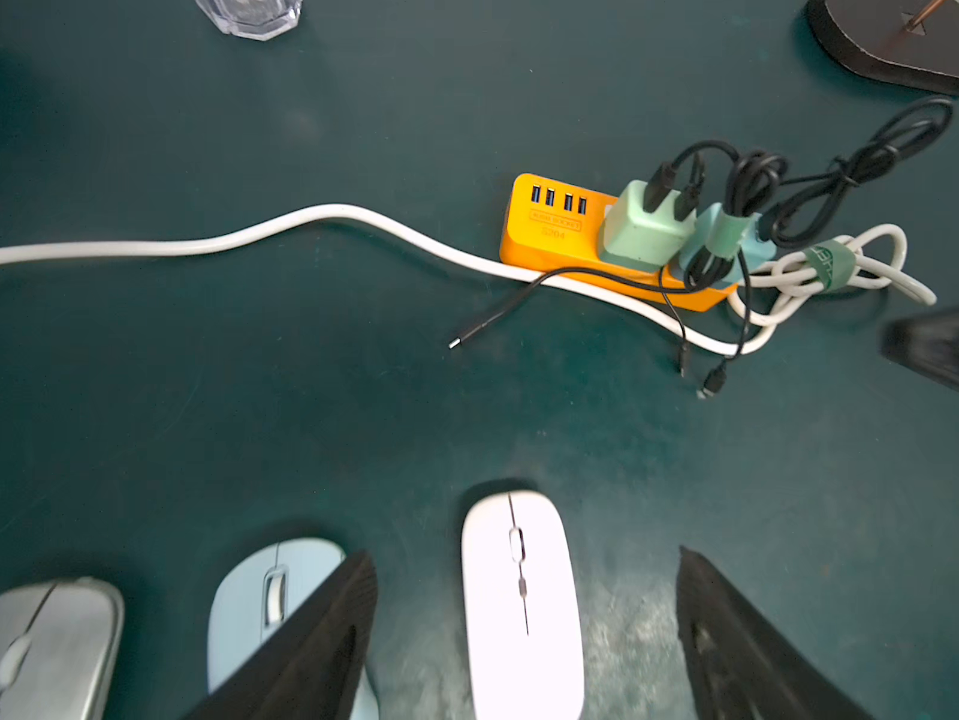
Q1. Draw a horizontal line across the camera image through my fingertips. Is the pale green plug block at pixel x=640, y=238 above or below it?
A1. above

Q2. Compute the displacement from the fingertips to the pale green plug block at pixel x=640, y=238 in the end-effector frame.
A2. 6.4 centimetres to the right, 3.9 centimetres up and 16.1 centimetres forward

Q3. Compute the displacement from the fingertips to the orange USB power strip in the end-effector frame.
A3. 2.0 centimetres to the right, 4.5 centimetres up and 19.9 centimetres forward

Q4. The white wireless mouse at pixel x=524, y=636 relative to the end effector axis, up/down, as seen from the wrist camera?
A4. 11.6 centimetres down

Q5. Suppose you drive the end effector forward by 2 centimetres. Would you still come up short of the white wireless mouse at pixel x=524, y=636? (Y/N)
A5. Y

